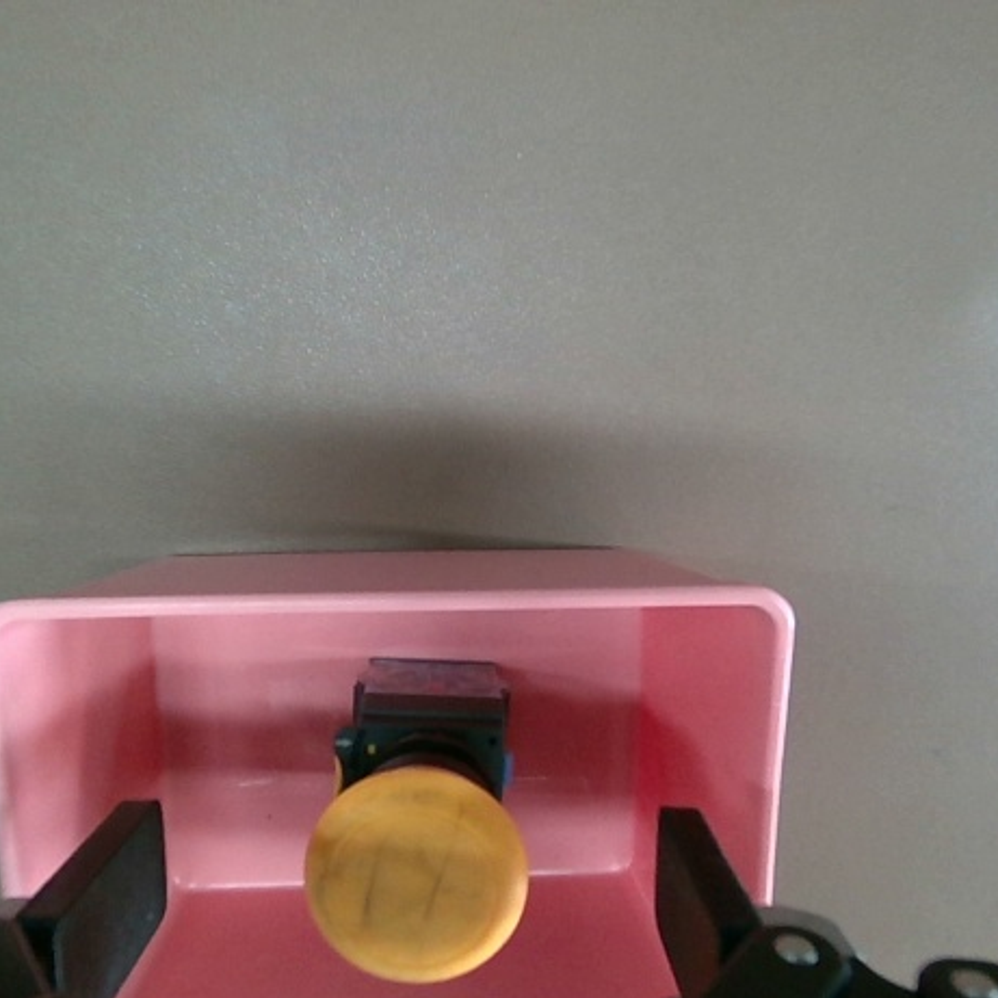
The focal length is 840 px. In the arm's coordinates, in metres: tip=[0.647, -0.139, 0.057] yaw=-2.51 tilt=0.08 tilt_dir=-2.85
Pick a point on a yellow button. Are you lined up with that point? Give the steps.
Yellow button: at (416, 867)
Going straight down, the gripper lands at: (417, 827)
Offset right in the image ≈ 0.000 m
Offset up in the image ≈ 0.005 m (measured in the arm's xy plane; from this camera angle, the point appears below the landing spot)
Image right, in the arm's axes = (cos(yaw), sin(yaw)) = (cos(-2.51), sin(-2.51)) = (-0.807, -0.590)
Image up, in the arm's axes = (-sin(yaw), cos(yaw)) = (0.590, -0.807)
Move = offset right × image right + offset up × image up = 0.000 × (-0.807, -0.590) + 0.005 × (0.590, -0.807) = (0.003, -0.004) m
New position = tip + move = (0.647, -0.139) + (0.003, -0.004) = (0.650, -0.143) m
Length of the move = √(0.003² + (-0.004)²) = 0.005 m
Lined up (within 0.02 m)? 0.005 < 0.02, so yes
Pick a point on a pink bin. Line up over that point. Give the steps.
Pink bin: at (728, 672)
Going straight down, the gripper lands at: (417, 827)
Offset right in the image ≈ 0.065 m
Offset up in the image ≈ 0.027 m
Image right, in the arm's axes = (cos(yaw), sin(yaw)) = (cos(-2.51), sin(-2.51)) = (-0.807, -0.590)
Image up, in the arm's axes = (-sin(yaw), cos(yaw)) = (0.590, -0.807)
Move = offset right × image right + offset up × image up = 0.065 × (-0.807, -0.590) + 0.027 × (0.590, -0.807) = (-0.037, -0.060) m
New position = tip + move = (0.647, -0.139) + (-0.037, -0.060) = (0.610, -0.199) m
Length of the move = √((-0.037)² + (-0.060)²) = 0.070 m
Lined up before moving (within 0.02 m)? 0.070 ≥ 0.02, so no
